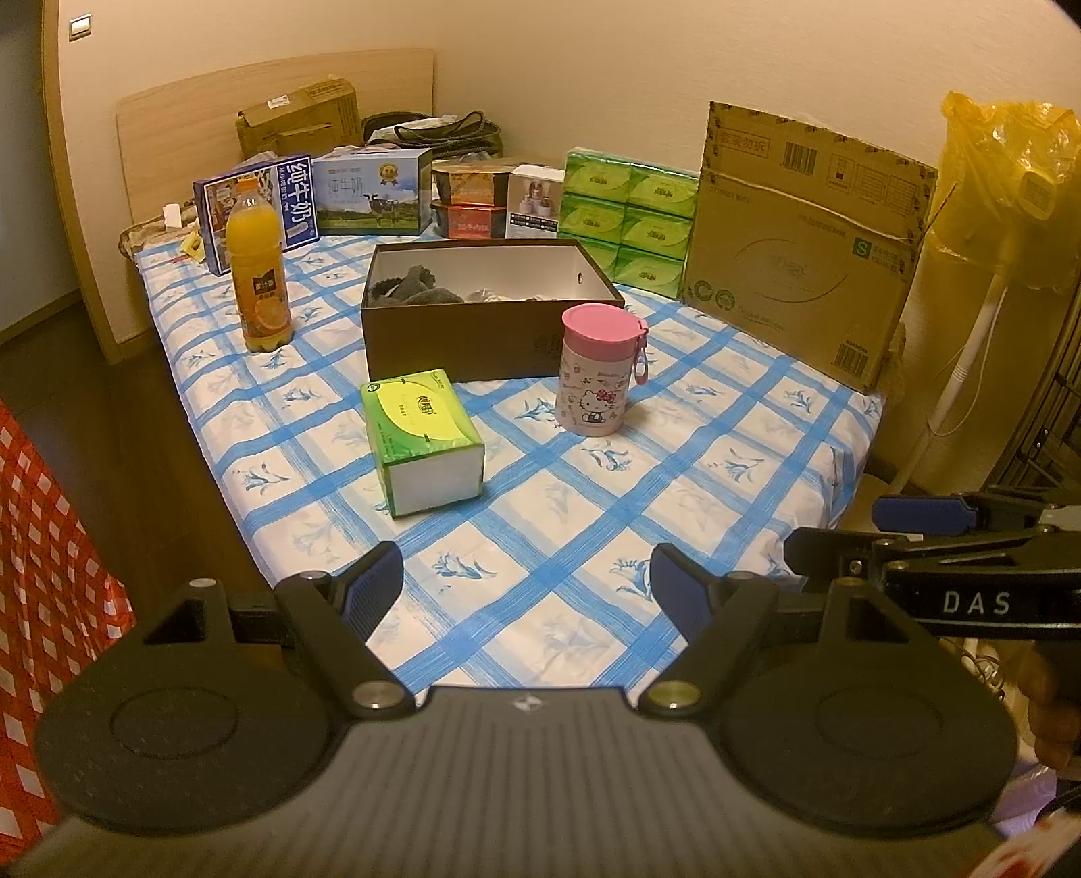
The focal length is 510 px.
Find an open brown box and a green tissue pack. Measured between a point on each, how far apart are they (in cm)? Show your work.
Open brown box: at (484, 334), depth ~ 63.6 cm
Green tissue pack: at (423, 440), depth ~ 46.6 cm
Difference across the image ~ 13.7 cm
Depth difference = 63.6 - 46.6 = 17.0 cm
Straight-line distance = sqrt(difference across the image**2 + depth difference**2) = sqrt(13.7**2 + 17.0**2) = 21.8 cm
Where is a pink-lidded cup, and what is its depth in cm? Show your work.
Pixel: (599, 377)
Opposite edges: (597, 437), (607, 304)
Span in the image = sqrt((607 - 597)**2 + (437 - 304)**2) = 133 px
Actual span ~ 15.9 cm
Depth = focal length * actual span / span in the image = 510 * 15.9 / 133 = 61.0 cm
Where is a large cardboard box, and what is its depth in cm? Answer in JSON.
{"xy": [805, 249], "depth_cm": 68.8}
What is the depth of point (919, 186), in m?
0.496
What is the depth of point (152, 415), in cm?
132.9
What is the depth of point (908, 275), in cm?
57.8
